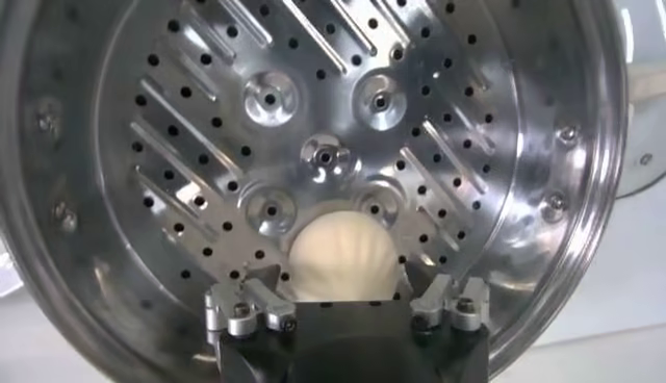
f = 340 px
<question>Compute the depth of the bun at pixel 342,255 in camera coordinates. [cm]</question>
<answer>23.4 centimetres</answer>
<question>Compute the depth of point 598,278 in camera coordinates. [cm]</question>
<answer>48.5 centimetres</answer>
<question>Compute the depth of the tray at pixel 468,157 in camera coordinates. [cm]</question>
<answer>24.7 centimetres</answer>
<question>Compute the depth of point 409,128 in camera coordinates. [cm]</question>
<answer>23.6 centimetres</answer>
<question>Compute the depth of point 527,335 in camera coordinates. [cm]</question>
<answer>21.0 centimetres</answer>
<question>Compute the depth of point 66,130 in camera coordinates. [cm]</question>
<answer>17.7 centimetres</answer>
